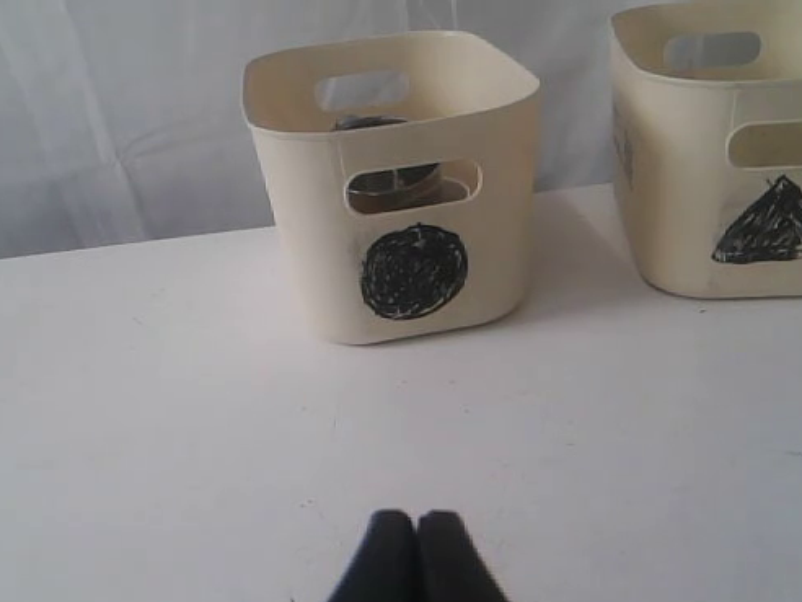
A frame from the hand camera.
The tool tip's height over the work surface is 6.9 inches.
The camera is 10.5 inches above the work surface.
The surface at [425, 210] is 3.7 inches above the work surface.
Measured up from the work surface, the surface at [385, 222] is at 3.5 inches.
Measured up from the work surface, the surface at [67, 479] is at 0.0 inches.
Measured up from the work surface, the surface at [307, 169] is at 5.0 inches.
